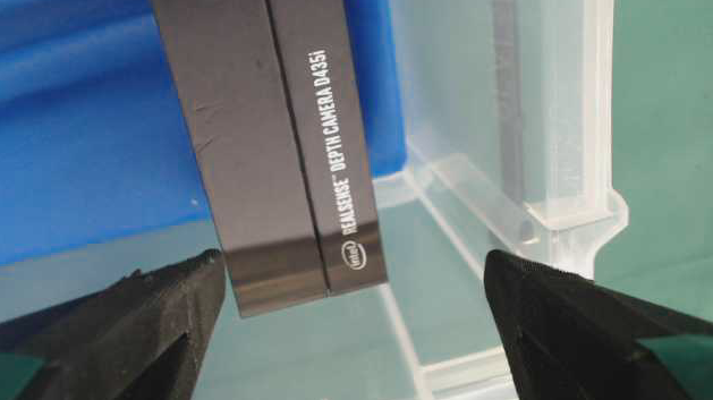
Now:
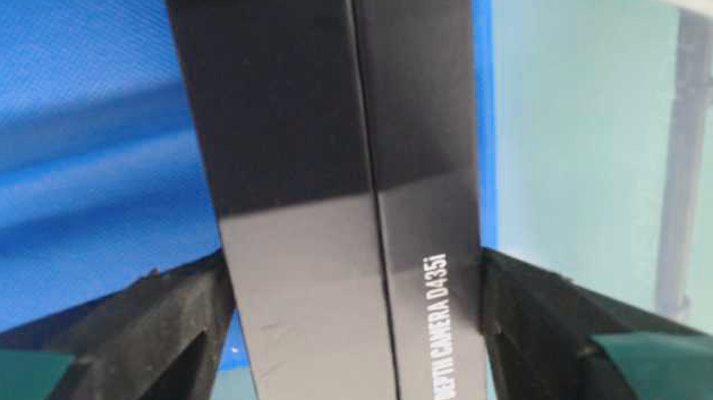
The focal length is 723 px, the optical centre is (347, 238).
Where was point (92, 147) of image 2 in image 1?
[71, 29]
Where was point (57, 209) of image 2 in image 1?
[44, 82]
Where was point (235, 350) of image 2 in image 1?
[194, 206]
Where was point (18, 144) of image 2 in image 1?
[12, 26]
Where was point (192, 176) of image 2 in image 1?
[151, 53]
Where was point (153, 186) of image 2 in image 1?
[121, 62]
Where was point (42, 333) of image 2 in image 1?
on the gripper
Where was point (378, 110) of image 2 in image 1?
out of view
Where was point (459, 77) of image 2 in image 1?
out of view
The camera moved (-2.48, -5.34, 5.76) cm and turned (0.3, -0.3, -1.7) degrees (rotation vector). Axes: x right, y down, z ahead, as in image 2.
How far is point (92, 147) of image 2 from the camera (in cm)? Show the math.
Same point in image 1: (71, 29)
Lens distortion: small
Corrected for the turn = (71, 29) rotated by (-0.3, 0.3, 1.7) degrees = (82, 25)
Disparity in y = 25 - 147 = -122 px
Pixels from centre = 25 - 238 = -213 px
Depth = (focal length * move down - pixels from centre * move ahead) / disparity = (723 * (-5.34) - (-213) * 5.76) / (-122) = (-3860.82 - (-1226.88)) / (-122) = -2633.94 / (-122) = 21.6 cm
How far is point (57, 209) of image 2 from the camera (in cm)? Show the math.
Same point in image 1: (44, 82)
Lens distortion: small
Corrected for the turn = (44, 82) rotated by (-0.3, 0.3, 1.7) degrees = (53, 77)
Disparity in y = 77 - 209 = -132 px
Pixels from centre = 77 - 238 = -161 px
Depth = (focal length * move down - pixels from centre * move ahead) / disparity = (723 * (-5.34) - (-161) * 5.76) / (-132) = (-3860.82 - (-927.36)) / (-132) = -2933.46 / (-132) = 22.2 cm
